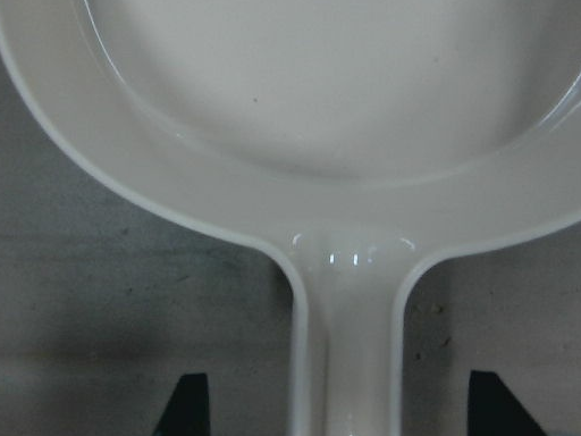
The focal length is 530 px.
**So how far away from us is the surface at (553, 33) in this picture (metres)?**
0.196 metres

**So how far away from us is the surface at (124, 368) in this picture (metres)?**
0.223 metres

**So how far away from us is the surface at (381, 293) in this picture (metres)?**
0.145 metres

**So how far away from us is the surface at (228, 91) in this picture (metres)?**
0.201 metres

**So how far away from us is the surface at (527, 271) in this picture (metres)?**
0.213 metres

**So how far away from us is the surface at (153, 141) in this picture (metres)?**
0.205 metres

